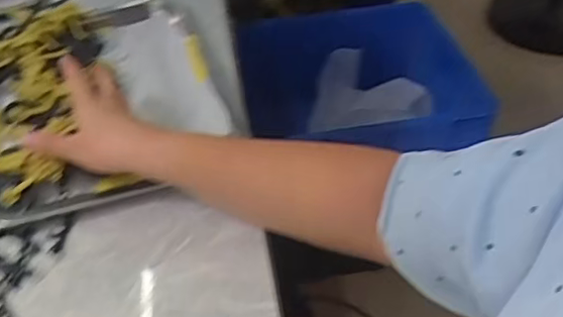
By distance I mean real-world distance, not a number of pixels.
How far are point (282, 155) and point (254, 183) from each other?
0.103 ft

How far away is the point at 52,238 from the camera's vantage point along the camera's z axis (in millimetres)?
513

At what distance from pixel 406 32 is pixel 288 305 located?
81.9cm

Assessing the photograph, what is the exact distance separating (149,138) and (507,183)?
27.8cm

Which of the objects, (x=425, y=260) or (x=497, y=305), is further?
(x=425, y=260)

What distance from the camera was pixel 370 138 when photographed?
111.6 centimetres

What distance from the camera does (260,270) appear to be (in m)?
0.497

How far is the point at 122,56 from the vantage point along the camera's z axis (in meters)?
0.712

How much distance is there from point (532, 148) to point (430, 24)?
109.3 cm

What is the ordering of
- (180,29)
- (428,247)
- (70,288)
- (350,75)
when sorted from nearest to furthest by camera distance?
(428,247) < (70,288) < (180,29) < (350,75)

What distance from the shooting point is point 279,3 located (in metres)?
1.724

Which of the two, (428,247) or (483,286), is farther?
(428,247)

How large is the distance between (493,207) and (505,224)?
0.56 inches

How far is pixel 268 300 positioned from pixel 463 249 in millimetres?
162

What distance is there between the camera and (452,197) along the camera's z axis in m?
0.397

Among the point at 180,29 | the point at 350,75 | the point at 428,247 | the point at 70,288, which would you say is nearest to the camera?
the point at 428,247

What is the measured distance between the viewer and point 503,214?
0.351 meters

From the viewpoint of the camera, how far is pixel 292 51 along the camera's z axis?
57.01 inches

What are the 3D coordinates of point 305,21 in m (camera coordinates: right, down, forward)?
(0.053, -0.312, 1.375)

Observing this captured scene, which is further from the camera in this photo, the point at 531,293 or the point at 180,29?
the point at 180,29

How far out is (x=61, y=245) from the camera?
51.0cm

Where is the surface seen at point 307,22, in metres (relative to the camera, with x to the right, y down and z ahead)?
(0.057, -0.310, 1.376)

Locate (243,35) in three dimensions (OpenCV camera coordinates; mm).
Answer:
(-89, -286, 1391)
